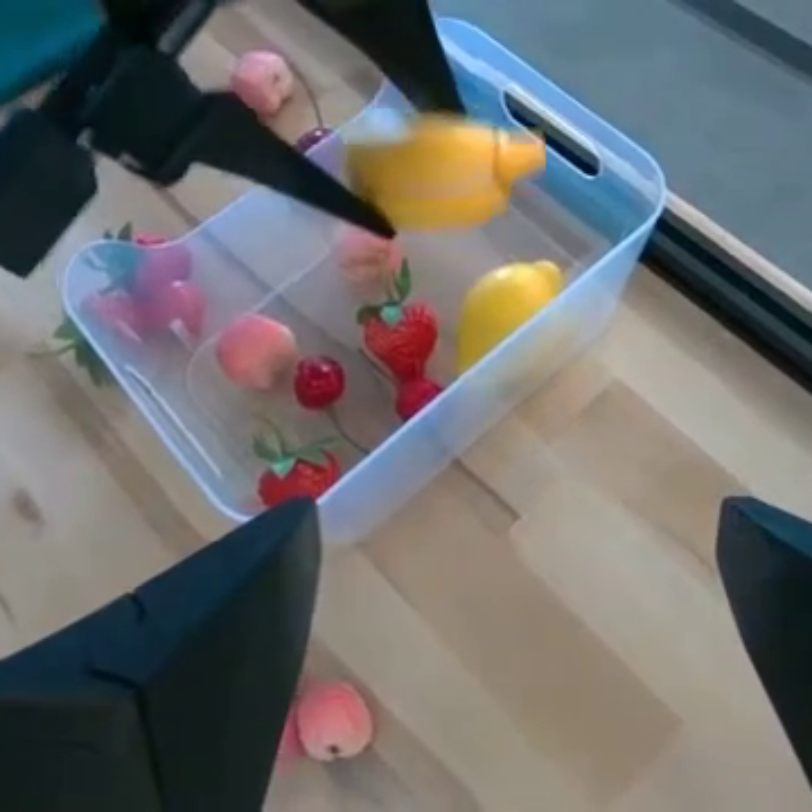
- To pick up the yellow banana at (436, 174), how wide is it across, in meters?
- approximately 0.03 m
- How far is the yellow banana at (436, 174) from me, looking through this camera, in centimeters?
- approximately 22 cm
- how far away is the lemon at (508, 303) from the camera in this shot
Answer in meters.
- approximately 0.29 m
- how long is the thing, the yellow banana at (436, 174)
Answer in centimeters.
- approximately 6 cm
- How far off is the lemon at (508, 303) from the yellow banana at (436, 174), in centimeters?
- approximately 8 cm
